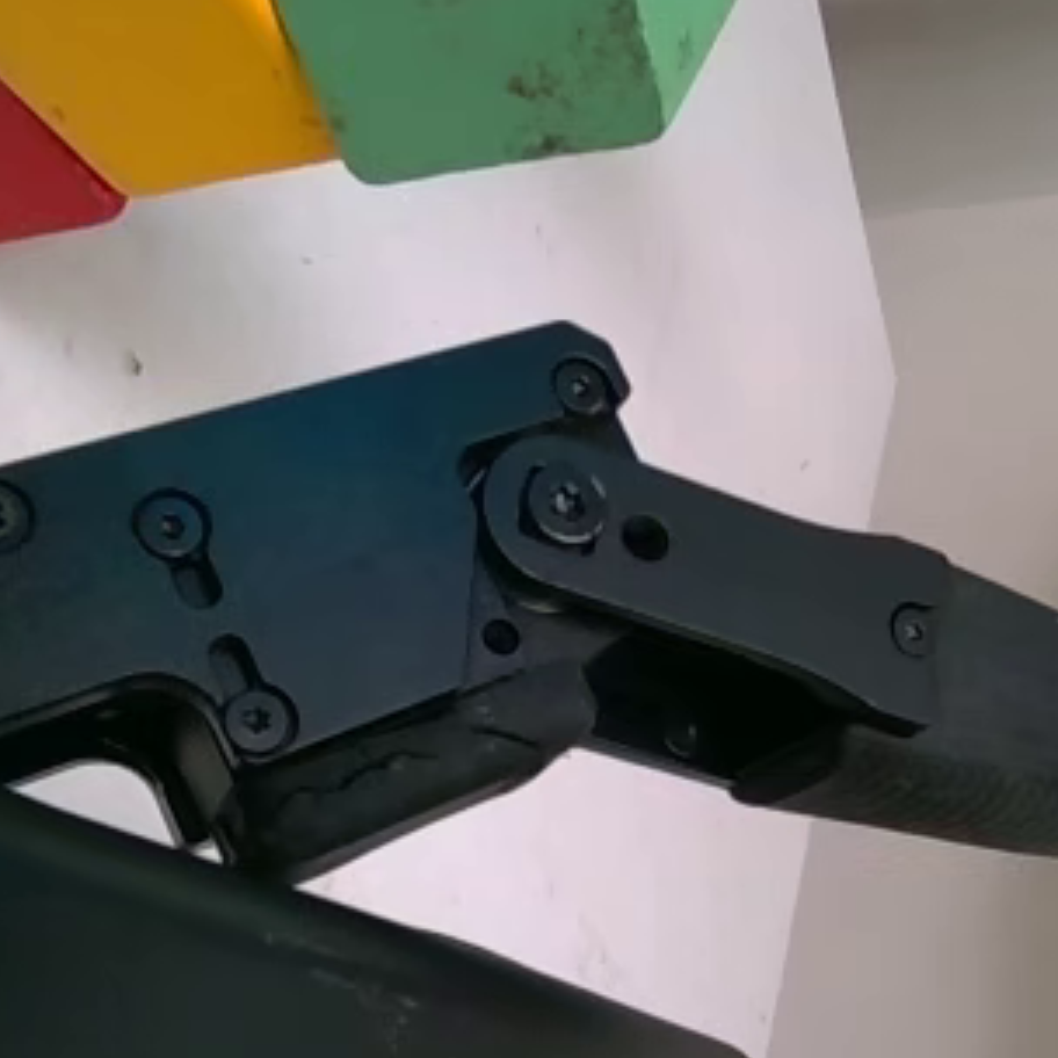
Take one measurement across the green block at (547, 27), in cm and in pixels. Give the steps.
Actual span ~ 5.8 cm
Edge pixels: (290, 27), (718, 27)
Apparent span = 718 - 290 = 428 px
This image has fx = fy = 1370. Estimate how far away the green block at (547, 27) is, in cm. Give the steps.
Depth = focal length * actual span / apparent span = 1370 * 5.8 / 428 = 18.6 cm
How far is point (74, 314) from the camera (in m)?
0.266
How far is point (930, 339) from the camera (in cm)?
165.7
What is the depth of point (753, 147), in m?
0.699
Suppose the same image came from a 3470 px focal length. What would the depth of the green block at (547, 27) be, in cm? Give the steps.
Depth = focal length * actual span / apparent span = 3470 * 5.8 / 428 = 47.0 cm
